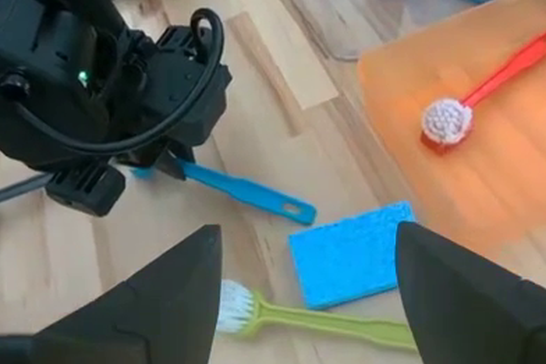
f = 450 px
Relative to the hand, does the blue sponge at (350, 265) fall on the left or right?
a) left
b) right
b) right
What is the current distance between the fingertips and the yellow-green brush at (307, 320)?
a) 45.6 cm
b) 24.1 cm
b) 24.1 cm
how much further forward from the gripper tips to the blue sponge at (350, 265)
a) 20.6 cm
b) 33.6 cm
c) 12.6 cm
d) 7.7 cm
a) 20.6 cm
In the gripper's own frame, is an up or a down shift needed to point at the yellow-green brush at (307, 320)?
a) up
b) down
b) down
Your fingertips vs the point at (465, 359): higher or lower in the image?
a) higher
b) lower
a) higher
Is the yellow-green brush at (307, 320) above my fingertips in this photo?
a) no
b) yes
a) no
